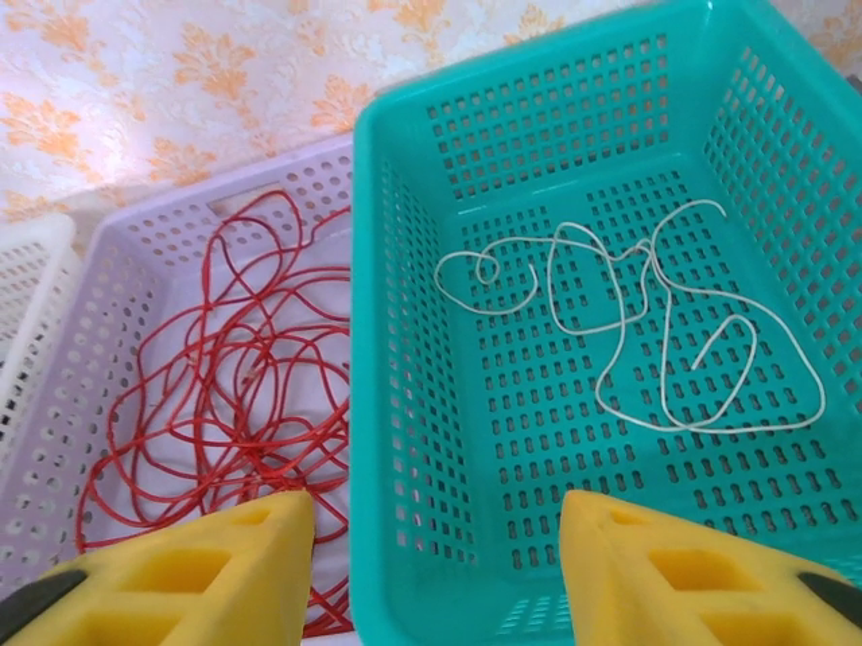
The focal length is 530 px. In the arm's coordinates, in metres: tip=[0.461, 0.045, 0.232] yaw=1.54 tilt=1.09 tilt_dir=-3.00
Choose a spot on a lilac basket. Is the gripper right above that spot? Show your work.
Lilac basket: at (175, 228)
Going straight down, the gripper lands at: (551, 609)
Error right in the picture ≈ -0.280 m
Error up in the picture ≈ 0.293 m
Picture right, in the arm's axes = (cos(yaw), sin(yaw)) = (cos(1.54), sin(1.54)) = (0.031, 1.000)
Picture up, in the arm's axes = (-sin(yaw), cos(yaw)) = (-1.000, 0.031)
Move = error right × picture right + error up × picture up = -0.280 × (0.031, 1.000) + 0.293 × (-1.000, 0.031) = (-0.302, -0.271) m
Target = tip + move = (0.461, 0.045) + (-0.302, -0.271) = (0.159, -0.226) m
Distance to move = √((-0.302)² + (-0.271)²) = 0.406 m
Lined up (within 0.02 m)? 0.406 ≥ 0.02, so no
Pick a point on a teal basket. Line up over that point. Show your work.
Teal basket: at (406, 338)
Going straight down, the gripper lands at: (551, 609)
Error right in the picture ≈ -0.061 m
Error up in the picture ≈ 0.132 m
Picture right, in the arm's axes = (cos(yaw), sin(yaw)) = (cos(1.54), sin(1.54)) = (0.031, 1.000)
Picture up, in the arm's axes = (-sin(yaw), cos(yaw)) = (-1.000, 0.031)
Move = error right × picture right + error up × picture up = -0.061 × (0.031, 1.000) + 0.132 × (-1.000, 0.031) = (-0.134, -0.057) m
Target = tip + move = (0.461, 0.045) + (-0.134, -0.057) = (0.327, -0.012) m
Distance to move = √((-0.134)² + (-0.057)²) = 0.146 m
Lined up before moving (within 0.02 m)? 0.146 ≥ 0.02, so no
